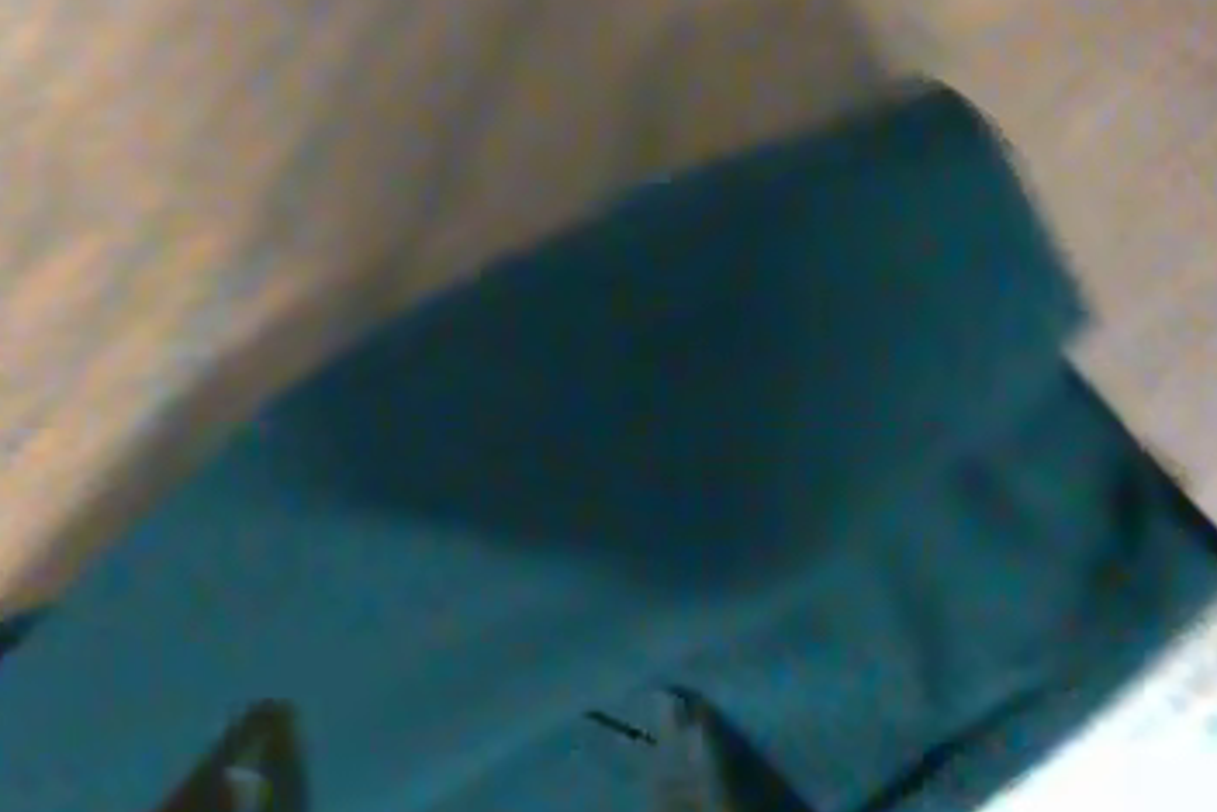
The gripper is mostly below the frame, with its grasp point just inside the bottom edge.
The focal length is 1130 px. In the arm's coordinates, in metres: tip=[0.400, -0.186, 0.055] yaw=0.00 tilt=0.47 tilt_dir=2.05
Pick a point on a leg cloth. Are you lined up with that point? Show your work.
Leg cloth: pixel (689, 450)
Going straight down, the gripper lands at: (573, 619)
Error right in the image: about 0.016 m
Error up in the image: about 0.024 m
Image right, in the arm's axes = (cos(yaw), sin(yaw)) = (cos(0.00), sin(0.00)) = (1.000, 0.000)
Image up, in the arm's axes = (-sin(yaw), cos(yaw)) = (0.000, 1.000)
Move = error right * image right + error up * image up = 0.016 * (1.000, 0.000) + 0.024 * (0.000, 1.000) = (0.016, 0.024) m
New position = tip + move = (0.400, -0.186) + (0.016, 0.024) = (0.416, -0.162) m
Length of the move = sqrt(0.016^2 + 0.024^2) = 0.029 m
Lined up (within 0.02 m)? 0.029 >= 0.02, so no
